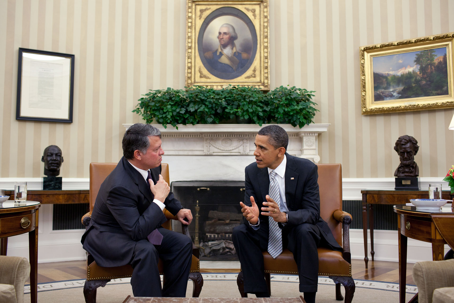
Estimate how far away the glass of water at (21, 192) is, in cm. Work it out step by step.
Endpoints: (20, 181), (20, 204)
True size ~ 16.1 cm
Size in pixels = 204 - 181 = 23 px
Focal length ~ 340 px
Distance = focal length * true size / size in pixels = 340 * 16.1 / 23 = 238.0 cm
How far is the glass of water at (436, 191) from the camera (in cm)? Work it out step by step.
Endpoints: (435, 184), (435, 199)
True size ~ 10.8 cm
Size in pixels = 199 - 184 = 15 px
Distance = focal length * true size / size in pixels = 340 * 10.8 / 15 = 244.8 cm
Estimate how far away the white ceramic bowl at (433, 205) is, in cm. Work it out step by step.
Endpoints: (409, 199), (452, 200)
True size ~ 28.2 cm
Size in pixels = sqrt((452 - 409)**2 + (200 - 199)**2) = 43 px
Distance = focal length * true size / size in pixels = 340 * 28.2 / 43 = 223.0 cm
